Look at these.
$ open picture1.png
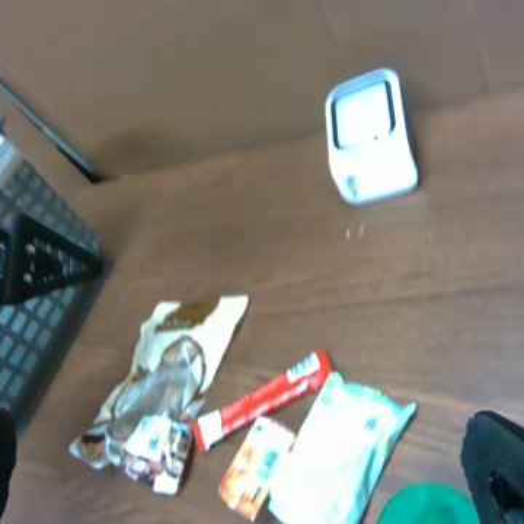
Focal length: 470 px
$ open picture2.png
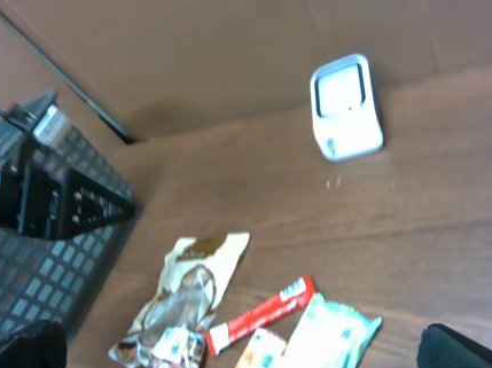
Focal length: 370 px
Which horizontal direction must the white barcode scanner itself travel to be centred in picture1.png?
left

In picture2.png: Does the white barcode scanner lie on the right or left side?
right

